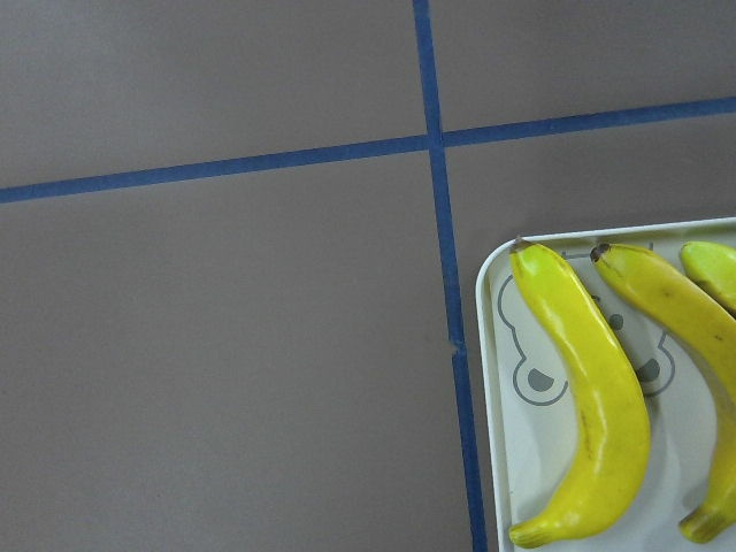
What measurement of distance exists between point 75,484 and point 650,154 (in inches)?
17.47

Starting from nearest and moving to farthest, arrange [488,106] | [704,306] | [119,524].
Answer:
1. [704,306]
2. [488,106]
3. [119,524]

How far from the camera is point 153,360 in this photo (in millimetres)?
364

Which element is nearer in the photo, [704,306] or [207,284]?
[704,306]

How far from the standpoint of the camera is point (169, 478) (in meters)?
0.367

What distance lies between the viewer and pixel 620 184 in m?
0.340

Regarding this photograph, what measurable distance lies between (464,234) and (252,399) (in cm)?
17.9

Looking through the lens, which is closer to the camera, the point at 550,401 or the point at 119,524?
the point at 550,401

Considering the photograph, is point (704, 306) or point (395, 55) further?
point (395, 55)

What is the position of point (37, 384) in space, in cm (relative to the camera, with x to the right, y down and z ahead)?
(-23.0, 7.3, 37.0)

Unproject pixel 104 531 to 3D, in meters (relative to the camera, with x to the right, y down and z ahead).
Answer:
(-0.185, 0.177, 0.372)

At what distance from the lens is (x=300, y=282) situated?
355mm

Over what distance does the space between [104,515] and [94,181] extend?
9.11 inches

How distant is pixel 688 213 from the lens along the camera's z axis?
1.111 feet

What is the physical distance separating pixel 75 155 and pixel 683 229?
1.313 feet

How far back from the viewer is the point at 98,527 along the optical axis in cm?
37.2

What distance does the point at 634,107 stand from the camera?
336 millimetres

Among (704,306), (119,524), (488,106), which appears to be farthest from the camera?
(119,524)

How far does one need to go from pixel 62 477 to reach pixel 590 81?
443mm

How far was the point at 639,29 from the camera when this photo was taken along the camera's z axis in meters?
0.334

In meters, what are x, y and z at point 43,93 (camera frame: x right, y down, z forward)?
(-0.220, -0.125, 0.360)

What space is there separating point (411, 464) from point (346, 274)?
133 millimetres

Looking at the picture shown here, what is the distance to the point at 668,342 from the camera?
13.50 inches
